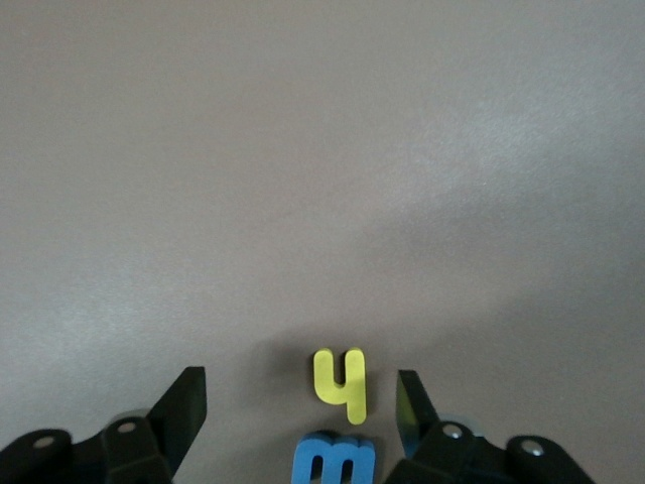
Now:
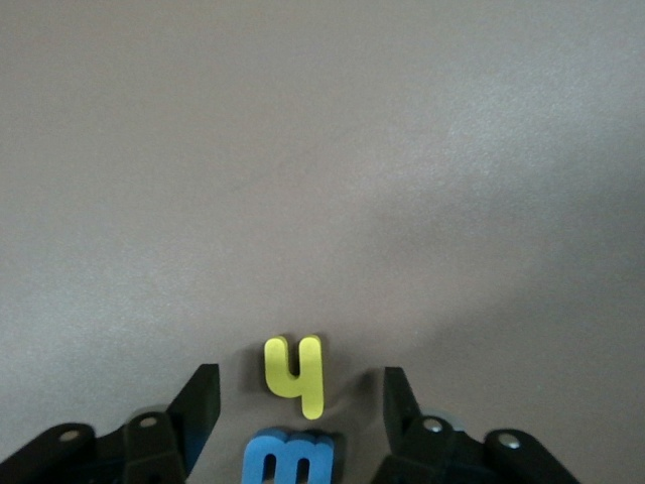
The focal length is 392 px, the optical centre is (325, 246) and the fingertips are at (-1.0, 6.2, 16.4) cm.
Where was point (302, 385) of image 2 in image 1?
[347, 393]
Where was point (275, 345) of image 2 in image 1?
[323, 356]
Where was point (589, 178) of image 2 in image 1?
[592, 191]
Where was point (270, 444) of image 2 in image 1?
[318, 446]
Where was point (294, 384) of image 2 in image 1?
[340, 392]
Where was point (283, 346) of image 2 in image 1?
[330, 357]
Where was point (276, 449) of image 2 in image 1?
[323, 451]
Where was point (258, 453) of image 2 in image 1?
[306, 454]
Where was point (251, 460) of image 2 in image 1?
[300, 461]
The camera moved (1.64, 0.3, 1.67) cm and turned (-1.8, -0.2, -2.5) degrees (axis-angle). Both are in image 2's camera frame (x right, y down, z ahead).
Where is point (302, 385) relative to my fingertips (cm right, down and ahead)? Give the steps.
In image 1: (347, 393)
Lens distortion: small
Corrected for the turn = (347, 393) rotated by (1.8, 0.2, 2.5) degrees = (342, 380)
Shift in x = 342 - 302 = 40 px
Pixels from centre = 342 - 325 = 17 px
Depth = (focal length × move right - pixels from centre × move ahead) / shift = (392 × 1.64 - 17 × 1.67) / 40 = (642.88 - 28.39) / 40 = 614.49 / 40 = 15.4 cm
Right of the camera = (x - centre x) × depth / focal length = (302 - 325) × 15.4 / 392 = -0.9 cm
Down from the camera = (y - centre y) × depth / focal length = (385 - 246) × 15.4 / 392 = 5.5 cm
From the fingertips = (right, down, depth) - fingertips = (-0.9, 5.5, 15.4) - (-1.0, 6.2, 16.4) = (0.1, -0.7, -1.0) cm
Would the fingertips close on that exact spot? yes
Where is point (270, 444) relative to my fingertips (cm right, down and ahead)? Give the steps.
In image 1: (318, 446)
Lens distortion: small
Corrected for the turn = (318, 446) rotated by (1.8, 0.2, 2.5) degrees = (311, 430)
Shift in x = 311 - 270 = 41 px
Pixels from centre = 311 - 325 = -14 px
Depth = (focal length × move right - pixels from centre × move ahead) / shift = (392 × 1.64 - (-14) × 1.67) / 41 = (642.88 - (-23.38)) / 41 = 666.26 / 41 = 16.3 cm
Right of the camera = (x - centre x) × depth / focal length = (270 - 325) × 16.3 / 392 = -2.3 cm
Down from the camera = (y - centre y) × depth / focal length = (444 - 246) × 16.3 / 392 = 8.2 cm
From the fingertips = (right, down, depth) - fingertips = (-2.3, 8.2, 16.3) - (-1.0, 6.2, 16.4) = (-1.3, 2.0, -0.1) cm
Would the fingertips close on that exact spot? no
